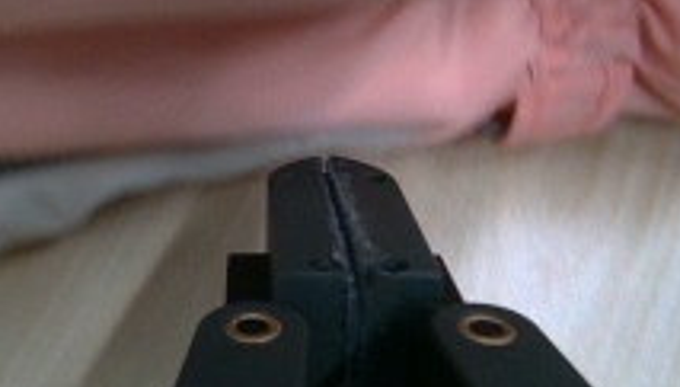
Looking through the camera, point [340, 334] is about 0.079 m away.
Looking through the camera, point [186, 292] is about 0.117 m away.
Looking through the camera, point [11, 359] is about 0.107 m away.
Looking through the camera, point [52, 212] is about 0.102 m away.
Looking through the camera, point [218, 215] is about 0.123 m away.
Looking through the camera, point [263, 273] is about 0.088 m away.
